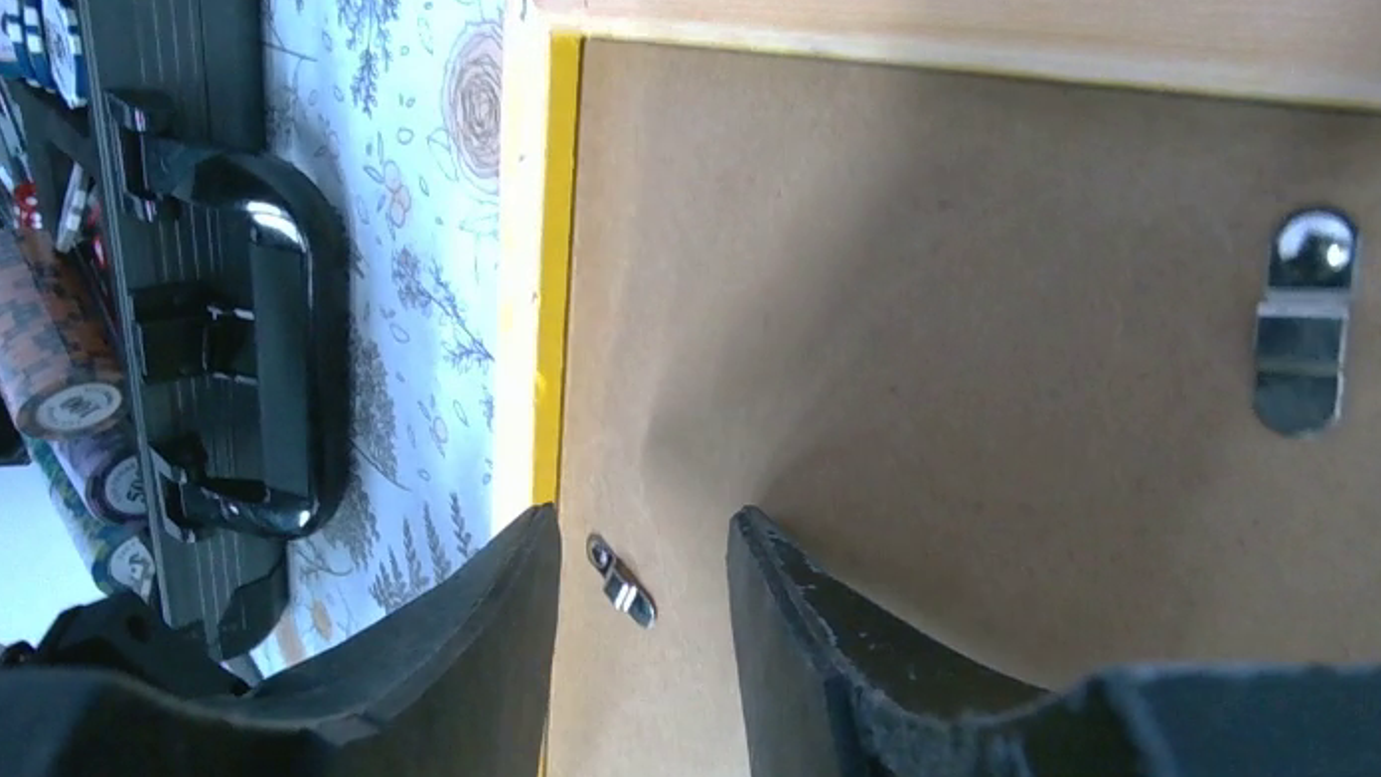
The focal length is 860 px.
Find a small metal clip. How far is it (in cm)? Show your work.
Position in the image: (624, 595)
Edges: (586, 544), (651, 624)
Span in the image = sqrt((651 - 586)^2 + (624 - 544)^2) = 103 px
Actual span: about 2.3 cm
Distance = focal length * actual span / span in the image = 860 * 2.3 / 103 = 19.2 cm
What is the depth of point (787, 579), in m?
0.104
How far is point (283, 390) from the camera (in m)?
0.281
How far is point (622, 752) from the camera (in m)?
0.199
